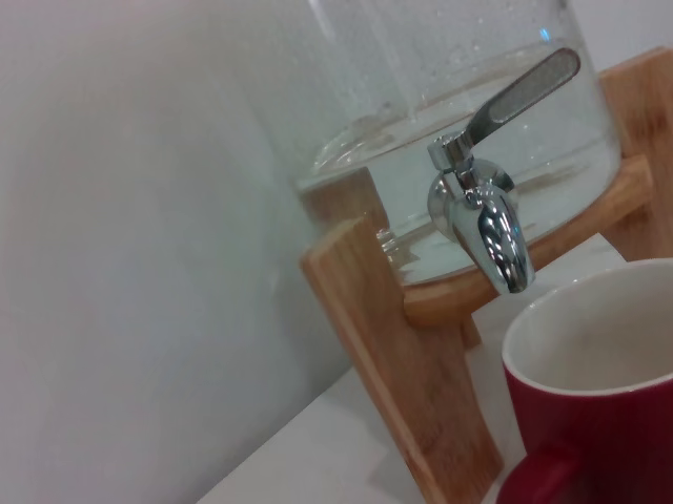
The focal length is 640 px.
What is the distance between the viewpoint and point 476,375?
0.380 m

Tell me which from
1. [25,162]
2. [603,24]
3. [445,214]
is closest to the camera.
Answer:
[445,214]

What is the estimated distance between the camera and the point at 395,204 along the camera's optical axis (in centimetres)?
26.1

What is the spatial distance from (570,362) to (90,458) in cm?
26.9

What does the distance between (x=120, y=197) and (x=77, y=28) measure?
0.317 ft

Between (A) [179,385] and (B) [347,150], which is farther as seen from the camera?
(A) [179,385]

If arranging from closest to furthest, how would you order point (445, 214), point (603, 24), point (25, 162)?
point (445, 214) → point (25, 162) → point (603, 24)

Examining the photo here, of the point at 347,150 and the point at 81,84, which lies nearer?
the point at 347,150

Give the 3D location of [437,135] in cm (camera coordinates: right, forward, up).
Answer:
(4.0, 23.6, 4.4)

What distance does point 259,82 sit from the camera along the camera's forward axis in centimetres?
42.9

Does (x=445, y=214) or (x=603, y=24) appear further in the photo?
(x=603, y=24)

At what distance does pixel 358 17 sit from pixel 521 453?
0.211 m

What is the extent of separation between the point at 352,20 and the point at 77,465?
11.06 inches

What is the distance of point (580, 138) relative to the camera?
264 mm

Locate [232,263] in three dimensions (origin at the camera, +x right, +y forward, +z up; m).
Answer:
(-0.063, 0.418, -0.005)

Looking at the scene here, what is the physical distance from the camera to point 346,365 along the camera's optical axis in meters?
0.471

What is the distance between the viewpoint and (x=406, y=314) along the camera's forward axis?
0.265m

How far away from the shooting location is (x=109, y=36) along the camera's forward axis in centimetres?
37.3

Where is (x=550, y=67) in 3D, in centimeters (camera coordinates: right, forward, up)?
(7.0, 20.4, 5.9)

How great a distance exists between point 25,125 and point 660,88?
0.313 m

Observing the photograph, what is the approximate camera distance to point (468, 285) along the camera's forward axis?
0.831 feet

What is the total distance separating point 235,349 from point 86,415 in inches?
3.82

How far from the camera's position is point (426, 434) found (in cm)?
26.9
